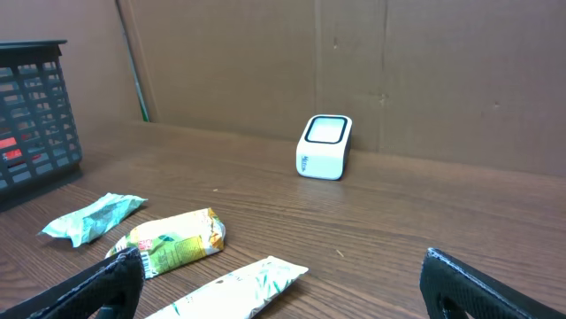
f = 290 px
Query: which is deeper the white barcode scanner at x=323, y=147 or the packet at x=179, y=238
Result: the white barcode scanner
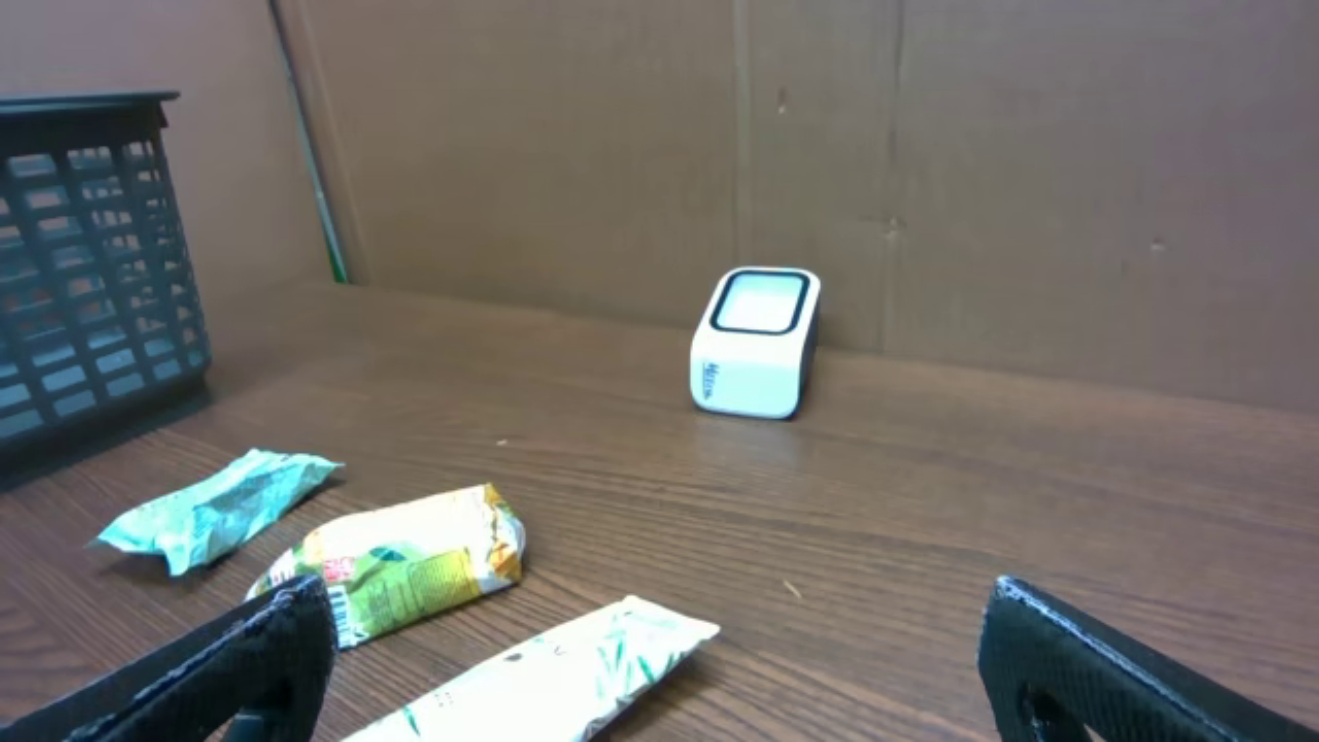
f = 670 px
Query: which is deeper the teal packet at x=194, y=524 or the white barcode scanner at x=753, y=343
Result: the white barcode scanner
